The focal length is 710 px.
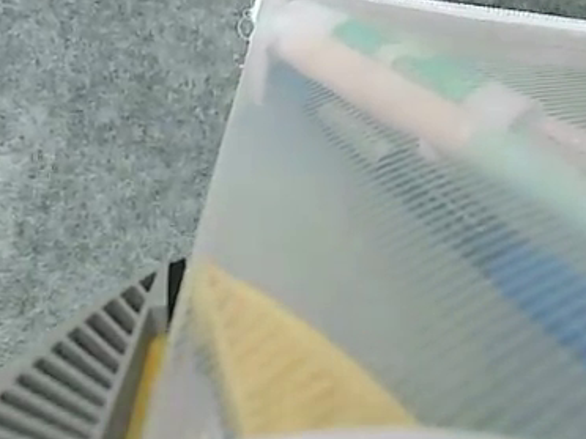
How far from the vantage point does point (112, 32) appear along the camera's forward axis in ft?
0.663

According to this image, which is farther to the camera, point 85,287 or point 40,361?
point 85,287

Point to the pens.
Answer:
(485, 115)

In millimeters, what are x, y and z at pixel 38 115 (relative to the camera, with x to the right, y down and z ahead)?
(-78, -32, 211)

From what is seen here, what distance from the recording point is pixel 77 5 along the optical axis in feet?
0.649

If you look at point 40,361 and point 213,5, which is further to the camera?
point 213,5

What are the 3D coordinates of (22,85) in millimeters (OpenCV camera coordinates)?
(-81, -40, 206)

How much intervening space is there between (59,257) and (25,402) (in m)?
0.148

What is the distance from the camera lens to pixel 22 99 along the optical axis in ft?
0.683

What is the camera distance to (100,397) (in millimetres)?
94

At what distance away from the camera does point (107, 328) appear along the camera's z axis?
4.26 inches

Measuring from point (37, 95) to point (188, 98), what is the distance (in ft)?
0.151

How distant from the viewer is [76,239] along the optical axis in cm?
22.9

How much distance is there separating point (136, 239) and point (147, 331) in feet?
0.410

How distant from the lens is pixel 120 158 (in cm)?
21.9

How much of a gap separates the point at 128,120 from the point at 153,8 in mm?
35

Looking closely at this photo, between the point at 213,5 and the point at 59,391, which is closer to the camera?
the point at 59,391

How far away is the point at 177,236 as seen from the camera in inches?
9.12
